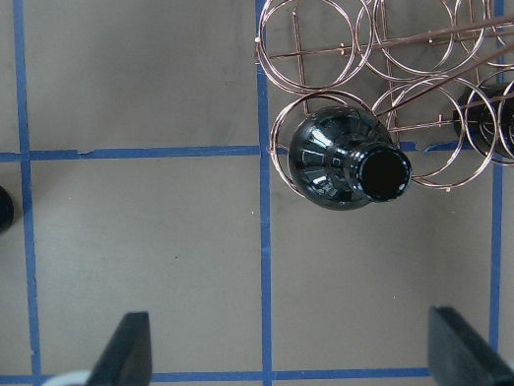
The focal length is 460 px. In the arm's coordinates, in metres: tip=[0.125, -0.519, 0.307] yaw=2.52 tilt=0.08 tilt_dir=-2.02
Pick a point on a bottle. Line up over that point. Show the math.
Bottle: pixel (347, 165)
Going straight down, the gripper lands at: (269, 202)
Error right in the image ≈ 0.035 m
Error up in the image ≈ 0.049 m
Image right, in the arm's axes = (cos(yaw), sin(yaw)) = (cos(2.52), sin(2.52)) = (-0.813, 0.582)
Image up, in the arm's axes = (-sin(yaw), cos(yaw)) = (-0.582, -0.813)
Move = error right × image right + error up × image up = 0.035 × (-0.813, 0.582) + 0.049 × (-0.582, -0.813) = (-0.057, -0.019) m
Target = tip + move = (0.125, -0.519) + (-0.057, -0.019) = (0.068, -0.538) m
Distance to move = √((-0.057)² + (-0.019)²) = 0.060 m
Lined up before moving (within 0.02 m)? 0.060 ≥ 0.02, so no
